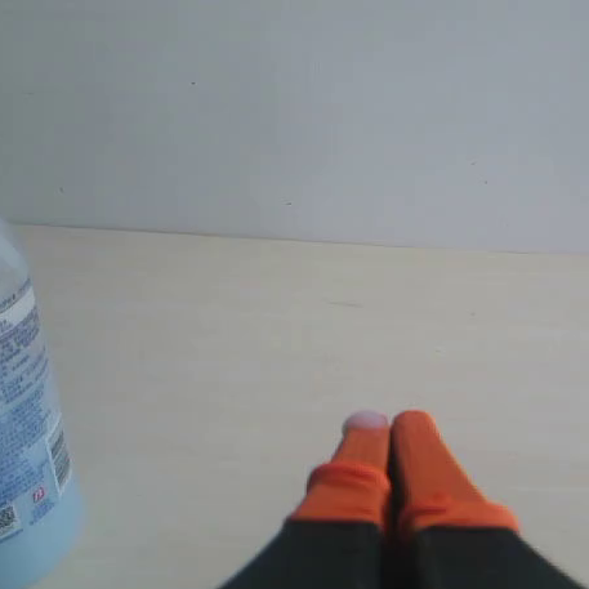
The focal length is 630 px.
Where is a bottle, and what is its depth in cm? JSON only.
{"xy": [10, 453], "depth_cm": 28.5}
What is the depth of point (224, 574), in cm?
32.4
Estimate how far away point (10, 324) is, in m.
0.270
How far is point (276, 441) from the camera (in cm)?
41.2
